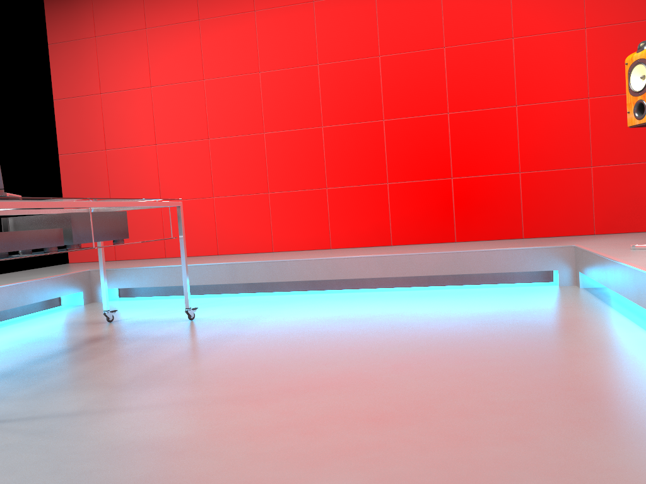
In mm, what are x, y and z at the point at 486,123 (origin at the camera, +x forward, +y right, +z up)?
(4248, 1238, 903)

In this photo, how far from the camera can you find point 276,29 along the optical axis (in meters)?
4.57

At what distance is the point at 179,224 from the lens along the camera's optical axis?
3.12 meters

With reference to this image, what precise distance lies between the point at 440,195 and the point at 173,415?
3.17 meters

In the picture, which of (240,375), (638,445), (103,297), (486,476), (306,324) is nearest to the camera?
(486,476)

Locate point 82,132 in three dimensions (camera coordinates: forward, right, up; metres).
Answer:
(5.06, -2.17, 0.99)

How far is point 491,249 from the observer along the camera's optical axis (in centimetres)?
353

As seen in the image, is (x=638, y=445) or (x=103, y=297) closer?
(x=638, y=445)

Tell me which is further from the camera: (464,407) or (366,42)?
(366,42)

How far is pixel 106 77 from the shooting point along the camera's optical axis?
496 cm

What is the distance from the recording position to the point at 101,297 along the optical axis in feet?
13.8

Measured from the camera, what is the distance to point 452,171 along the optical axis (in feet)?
14.2

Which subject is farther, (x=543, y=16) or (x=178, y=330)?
(x=543, y=16)

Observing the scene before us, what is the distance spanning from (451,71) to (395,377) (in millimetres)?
3086

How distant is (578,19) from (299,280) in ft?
9.04

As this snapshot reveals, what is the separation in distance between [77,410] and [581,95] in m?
3.88

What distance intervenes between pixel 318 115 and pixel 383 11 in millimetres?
937

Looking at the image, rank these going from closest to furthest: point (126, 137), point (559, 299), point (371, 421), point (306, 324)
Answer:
1. point (371, 421)
2. point (306, 324)
3. point (559, 299)
4. point (126, 137)

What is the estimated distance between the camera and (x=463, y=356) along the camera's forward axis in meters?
2.04

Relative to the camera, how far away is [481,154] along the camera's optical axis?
4.27 metres

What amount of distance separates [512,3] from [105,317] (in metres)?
3.62

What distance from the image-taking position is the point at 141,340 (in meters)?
2.72

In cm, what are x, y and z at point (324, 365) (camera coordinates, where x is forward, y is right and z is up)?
(205, 1, -45)
